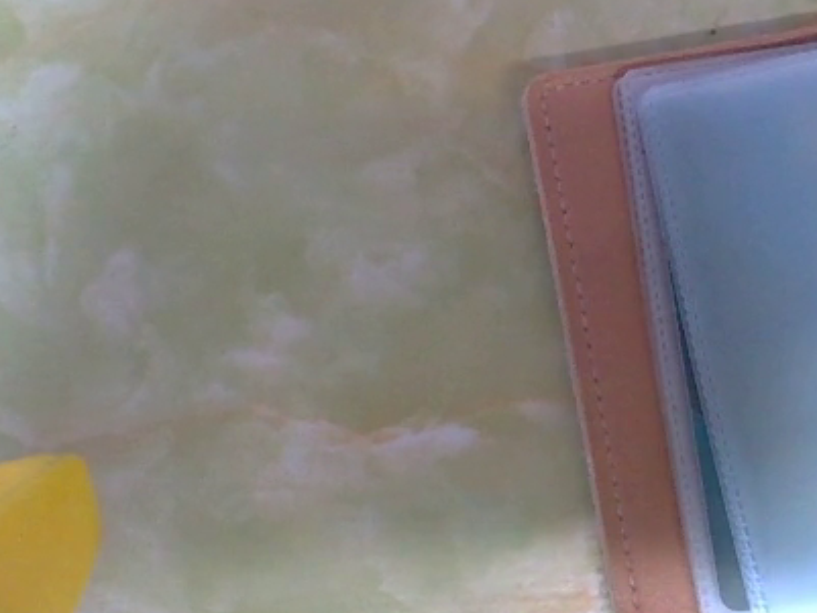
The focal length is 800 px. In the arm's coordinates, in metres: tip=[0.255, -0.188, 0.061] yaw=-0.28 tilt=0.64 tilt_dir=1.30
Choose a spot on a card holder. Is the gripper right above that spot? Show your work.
Card holder: at (587, 385)
Going straight down, the gripper lands at: (493, 401)
Offset right in the image ≈ 0.017 m
Offset up in the image ≈ 0.003 m
Image right, in the arm's axes = (cos(yaw), sin(yaw)) = (cos(-0.28), sin(-0.28)) = (0.961, -0.276)
Image up, in the arm's axes = (-sin(yaw), cos(yaw)) = (0.276, 0.961)
Move = offset right × image right + offset up × image up = 0.017 × (0.961, -0.276) + 0.003 × (0.276, 0.961) = (0.017, -0.002) m
Goal = tip + move = (0.255, -0.188) + (0.017, -0.002) = (0.272, -0.190) m
Length of the move = √(0.017² + (-0.002)²) = 0.017 m
Lined up (within 0.02 m)? 0.017 < 0.02, so yes
